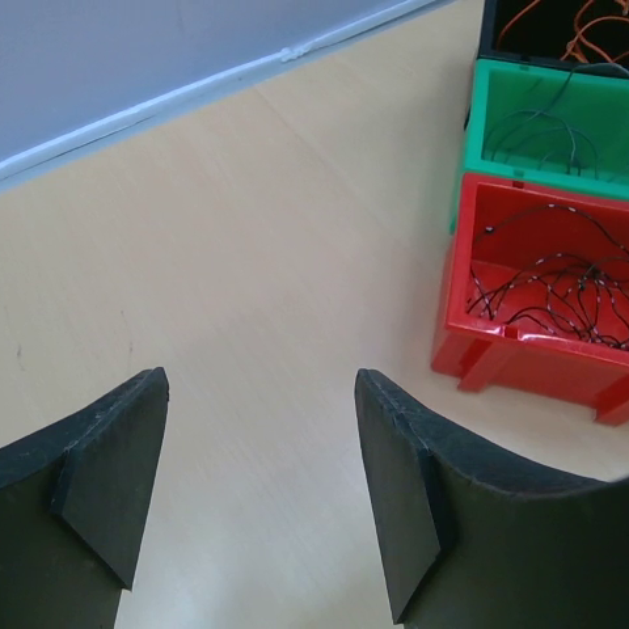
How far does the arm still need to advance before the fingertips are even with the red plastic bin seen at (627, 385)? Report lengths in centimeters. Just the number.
7.2
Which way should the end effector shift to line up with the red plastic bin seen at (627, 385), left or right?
right
